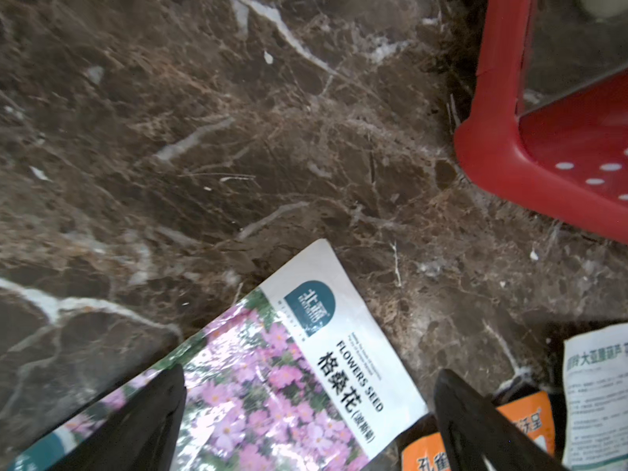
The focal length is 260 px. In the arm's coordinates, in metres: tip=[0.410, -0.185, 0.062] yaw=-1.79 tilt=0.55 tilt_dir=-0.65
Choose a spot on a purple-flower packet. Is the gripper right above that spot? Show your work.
Purple-flower packet: at (278, 367)
Spot straight below the gripper: (284, 341)
Offset right in the image ~ -0.003 m
Offset up in the image ~ -0.013 m
Image right, in the arm's axes = (cos(yaw), sin(yaw)) = (cos(-1.79), sin(-1.79)) = (-0.217, -0.976)
Image up, in the arm's axes = (-sin(yaw), cos(yaw)) = (0.976, -0.217)
Move = offset right * image right + offset up * image up = -0.003 * (-0.217, -0.976) + (-0.013) * (0.976, -0.217) = (-0.012, 0.006) m
Target = tip + move = (0.410, -0.185) + (-0.012, 0.006) = (0.398, -0.179) m
Length of the move = sqrt((-0.012)**2 + 0.006**2) = 0.013 m
Lined up (within 0.02 m)? 0.013 < 0.02, so yes
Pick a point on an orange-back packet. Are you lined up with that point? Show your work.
Orange-back packet: at (530, 408)
Spot straight below the gripper: (284, 341)
Offset right in the image ~ 0.159 m
Offset up in the image ~ -0.053 m
Image right, in the arm's axes = (cos(yaw), sin(yaw)) = (cos(-1.79), sin(-1.79)) = (-0.217, -0.976)
Image up, in the arm's axes = (-sin(yaw), cos(yaw)) = (0.976, -0.217)
Move = offset right * image right + offset up * image up = 0.159 * (-0.217, -0.976) + (-0.053) * (0.976, -0.217) = (-0.086, -0.144) m
Target = tip + move = (0.410, -0.185) + (-0.086, -0.144) = (0.324, -0.329) m
Length of the move = sqrt((-0.086)**2 + (-0.144)**2) = 0.168 m
Lined up (within 0.02 m)? 0.168 >= 0.02, so no
